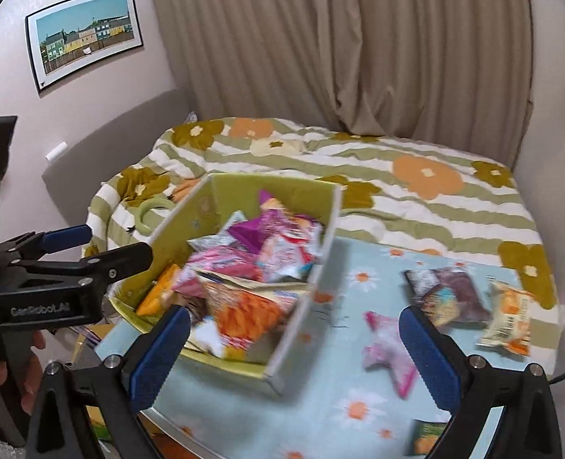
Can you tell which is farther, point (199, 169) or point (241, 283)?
point (199, 169)

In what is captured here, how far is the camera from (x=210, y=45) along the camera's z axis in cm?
110.4

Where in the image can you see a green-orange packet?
(428, 437)

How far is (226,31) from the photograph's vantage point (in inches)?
40.14

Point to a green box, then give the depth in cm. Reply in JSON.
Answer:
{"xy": [236, 190], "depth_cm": 45.1}

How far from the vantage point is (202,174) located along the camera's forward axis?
111.6cm

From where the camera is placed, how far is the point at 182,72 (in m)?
1.264

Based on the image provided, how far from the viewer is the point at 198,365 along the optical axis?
0.312 m

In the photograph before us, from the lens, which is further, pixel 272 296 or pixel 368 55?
pixel 368 55

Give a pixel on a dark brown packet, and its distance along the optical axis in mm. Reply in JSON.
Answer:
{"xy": [450, 297], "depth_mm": 257}

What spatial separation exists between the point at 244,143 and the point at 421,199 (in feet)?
2.803

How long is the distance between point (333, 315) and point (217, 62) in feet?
4.671

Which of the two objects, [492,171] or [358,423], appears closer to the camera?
[358,423]

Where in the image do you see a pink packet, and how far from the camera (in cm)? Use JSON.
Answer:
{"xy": [389, 350], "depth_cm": 24.4}

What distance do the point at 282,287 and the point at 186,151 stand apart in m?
1.103

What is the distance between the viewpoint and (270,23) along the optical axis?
949 mm

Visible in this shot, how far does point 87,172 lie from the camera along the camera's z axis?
0.929m

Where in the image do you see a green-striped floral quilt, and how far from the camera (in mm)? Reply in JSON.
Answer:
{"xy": [414, 180], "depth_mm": 821}

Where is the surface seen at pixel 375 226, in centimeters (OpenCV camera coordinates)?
(27.3, -0.9, 69.3)

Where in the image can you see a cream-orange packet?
(509, 321)

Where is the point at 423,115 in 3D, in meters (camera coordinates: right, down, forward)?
(0.747, -0.620, 1.071)

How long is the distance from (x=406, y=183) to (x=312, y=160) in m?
0.409

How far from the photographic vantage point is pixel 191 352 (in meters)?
0.223
